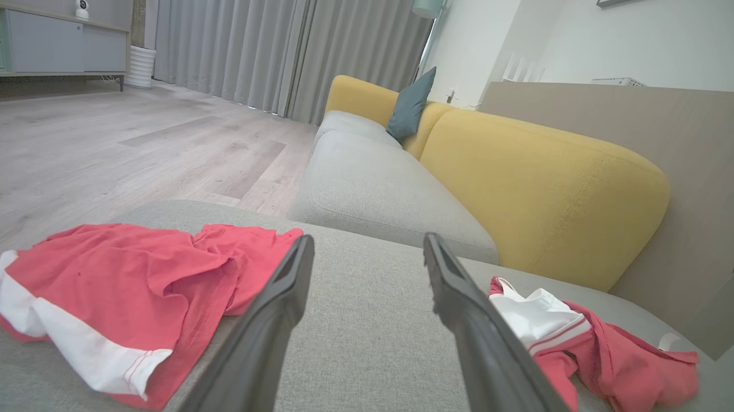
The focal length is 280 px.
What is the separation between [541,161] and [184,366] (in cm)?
86.7

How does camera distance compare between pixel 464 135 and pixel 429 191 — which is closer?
pixel 429 191

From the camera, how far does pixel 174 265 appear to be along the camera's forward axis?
0.783ft

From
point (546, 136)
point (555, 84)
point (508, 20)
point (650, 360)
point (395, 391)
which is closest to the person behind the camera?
point (395, 391)

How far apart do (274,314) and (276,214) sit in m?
1.212

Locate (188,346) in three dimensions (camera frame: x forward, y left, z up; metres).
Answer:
(0.204, 0.136, -0.107)

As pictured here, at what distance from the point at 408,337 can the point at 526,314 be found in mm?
133

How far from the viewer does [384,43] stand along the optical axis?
3.400 m

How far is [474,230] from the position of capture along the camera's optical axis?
0.776 metres

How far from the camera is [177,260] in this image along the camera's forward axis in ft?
0.792

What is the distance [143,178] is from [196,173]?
9.13 inches

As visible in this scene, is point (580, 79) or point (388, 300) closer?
point (388, 300)

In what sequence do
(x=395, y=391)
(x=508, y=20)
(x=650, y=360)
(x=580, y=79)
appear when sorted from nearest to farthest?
(x=395, y=391), (x=650, y=360), (x=580, y=79), (x=508, y=20)

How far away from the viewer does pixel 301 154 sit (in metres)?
2.223

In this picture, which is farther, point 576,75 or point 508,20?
point 508,20

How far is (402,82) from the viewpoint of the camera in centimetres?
357.3

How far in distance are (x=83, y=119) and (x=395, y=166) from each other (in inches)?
71.63

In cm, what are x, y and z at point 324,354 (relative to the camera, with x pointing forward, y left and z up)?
(24.7, 3.9, -13.5)

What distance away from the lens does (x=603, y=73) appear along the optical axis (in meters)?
1.303

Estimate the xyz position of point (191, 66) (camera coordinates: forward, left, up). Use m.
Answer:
(3.283, 2.056, 1.639)

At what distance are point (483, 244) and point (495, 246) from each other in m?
0.066

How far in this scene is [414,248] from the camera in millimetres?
516

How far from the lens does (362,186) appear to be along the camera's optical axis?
30.31 inches
